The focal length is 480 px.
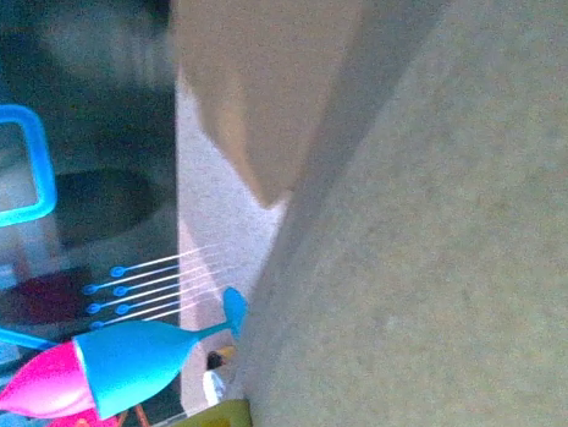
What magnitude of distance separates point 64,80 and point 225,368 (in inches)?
12.32

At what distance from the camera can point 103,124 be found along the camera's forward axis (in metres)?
0.49

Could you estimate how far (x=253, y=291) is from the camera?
46.9cm

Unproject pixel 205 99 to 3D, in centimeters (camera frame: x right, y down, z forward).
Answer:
(-7.4, -10.7, 45.6)

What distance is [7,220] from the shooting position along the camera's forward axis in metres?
0.49

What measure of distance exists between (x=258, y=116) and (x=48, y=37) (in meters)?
0.21

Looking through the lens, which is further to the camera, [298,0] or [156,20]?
[156,20]

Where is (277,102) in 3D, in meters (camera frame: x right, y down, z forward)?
(-0.005, -0.080, 0.351)

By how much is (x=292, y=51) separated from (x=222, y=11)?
10.2 centimetres

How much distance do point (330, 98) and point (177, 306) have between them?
49.9cm

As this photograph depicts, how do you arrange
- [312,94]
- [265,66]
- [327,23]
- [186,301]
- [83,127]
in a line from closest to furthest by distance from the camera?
1. [327,23]
2. [312,94]
3. [265,66]
4. [83,127]
5. [186,301]

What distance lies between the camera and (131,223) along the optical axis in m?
0.58

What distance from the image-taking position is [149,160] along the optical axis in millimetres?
545

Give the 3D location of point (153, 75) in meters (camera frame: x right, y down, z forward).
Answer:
(-0.134, -0.141, 0.491)

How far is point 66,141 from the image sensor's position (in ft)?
1.58

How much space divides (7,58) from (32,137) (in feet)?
0.26

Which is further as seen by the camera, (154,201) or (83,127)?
(154,201)

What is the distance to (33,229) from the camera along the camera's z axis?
0.51 m

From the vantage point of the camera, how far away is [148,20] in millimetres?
459

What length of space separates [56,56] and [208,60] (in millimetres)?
140

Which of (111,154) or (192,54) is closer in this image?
(192,54)

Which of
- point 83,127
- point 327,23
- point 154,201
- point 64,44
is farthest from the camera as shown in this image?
point 154,201

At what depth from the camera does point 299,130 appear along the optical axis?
1.100 feet
